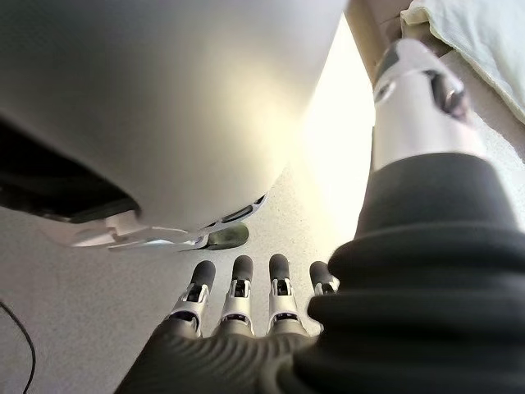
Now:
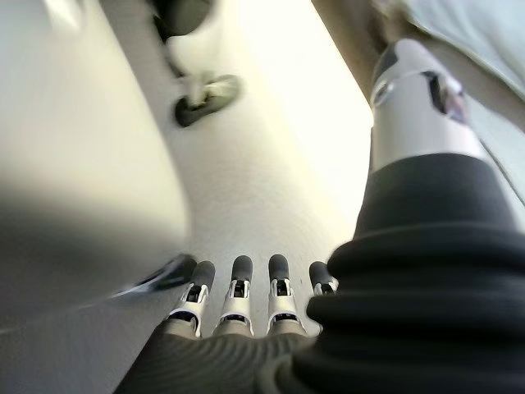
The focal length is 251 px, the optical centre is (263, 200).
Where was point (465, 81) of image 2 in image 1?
[465, 88]
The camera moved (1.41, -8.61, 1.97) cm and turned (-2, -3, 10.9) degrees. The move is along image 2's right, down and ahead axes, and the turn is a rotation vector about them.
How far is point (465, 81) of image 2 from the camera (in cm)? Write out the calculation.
In image 1: (465, 88)
Lens distortion: small
Corrected for the turn = (465, 88) rotated by (2, 3, -10.9) degrees = (464, 32)
Shift in y = 32 - 81 = -49 px
Pixels from centre = 32 - 200 = -168 px
Depth = (focal length · move down - pixels from centre · move ahead) / shift = (251 · (-8.61) - (-168) · 1.97) / (-49) = (-2161.11 - (-330.96)) / (-49) = -1830.15 / (-49) = 37.4 cm
